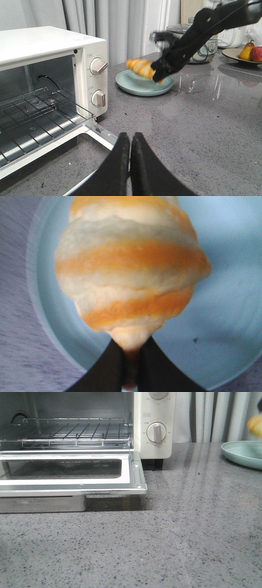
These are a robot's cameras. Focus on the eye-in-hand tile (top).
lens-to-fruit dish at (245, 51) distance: 0.886 m.
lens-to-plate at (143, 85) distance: 0.660 m.
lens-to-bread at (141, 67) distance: 0.636 m.
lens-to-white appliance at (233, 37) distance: 1.128 m.
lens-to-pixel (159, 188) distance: 0.063 m.
